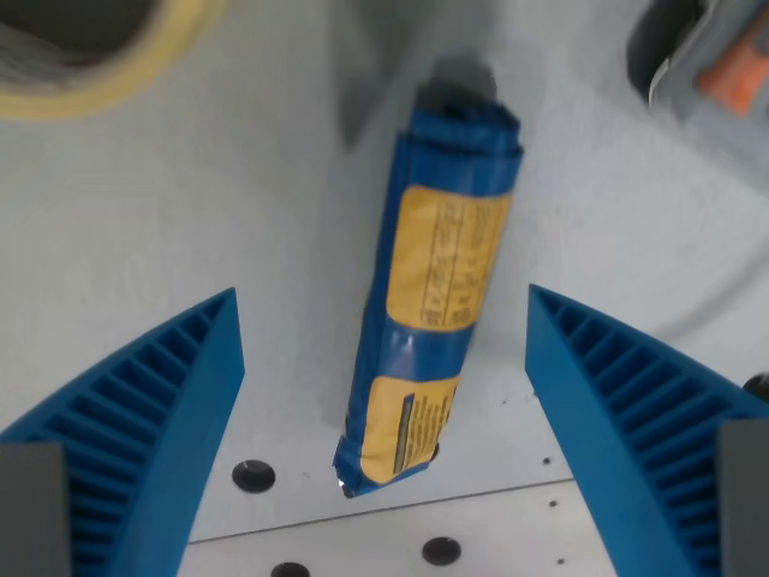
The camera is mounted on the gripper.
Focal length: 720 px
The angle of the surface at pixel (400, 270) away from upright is 58°.
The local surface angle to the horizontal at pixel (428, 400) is 13°.
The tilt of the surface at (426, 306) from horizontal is 9°.
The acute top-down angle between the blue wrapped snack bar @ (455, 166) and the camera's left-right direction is 79°.
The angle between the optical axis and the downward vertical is 28°.
